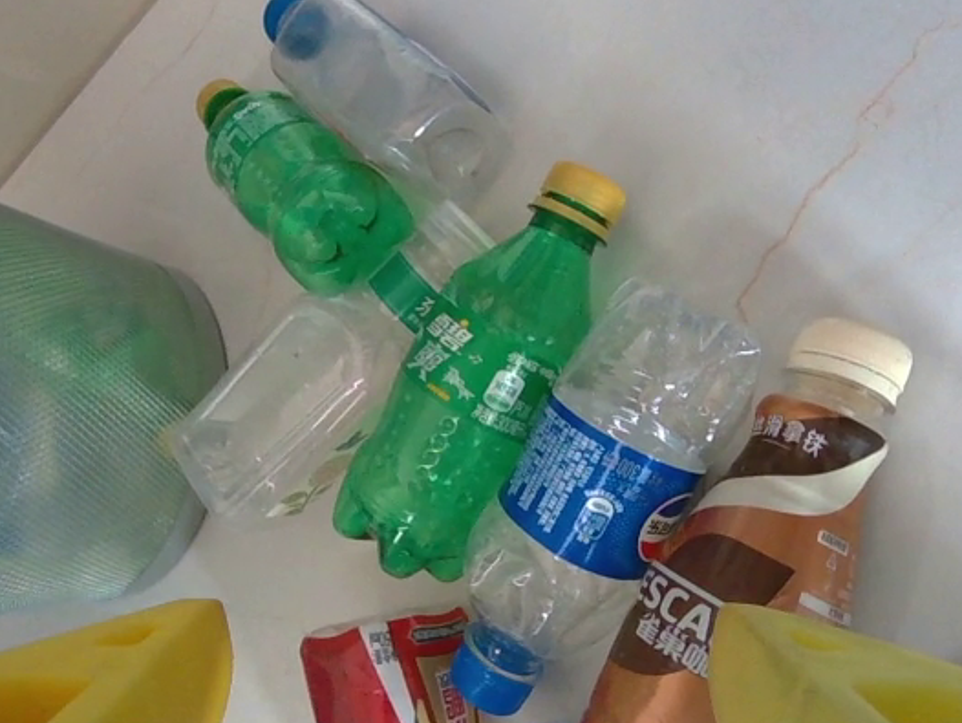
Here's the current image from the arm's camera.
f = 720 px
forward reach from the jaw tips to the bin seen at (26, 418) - 0.197 metres
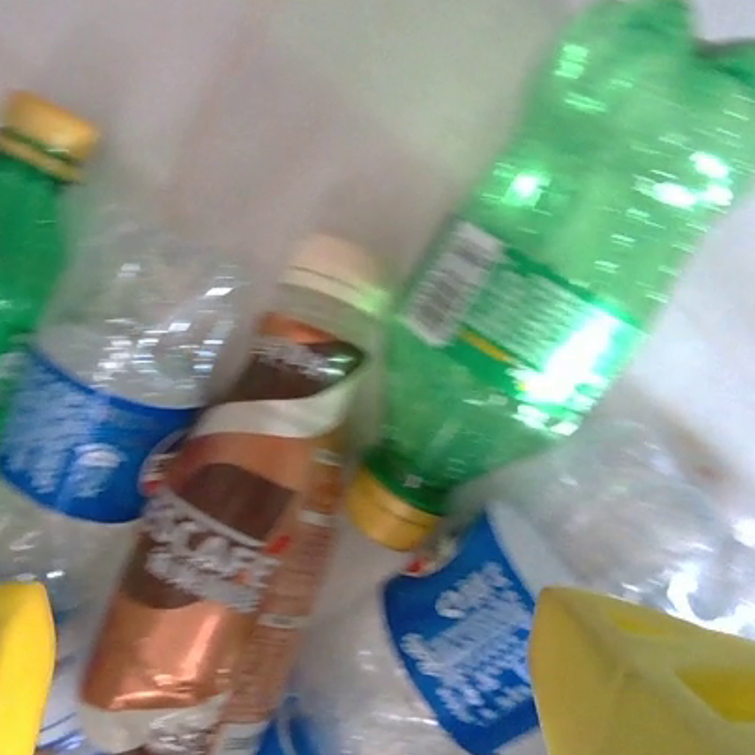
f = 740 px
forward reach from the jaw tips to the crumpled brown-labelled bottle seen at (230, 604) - 0.081 metres
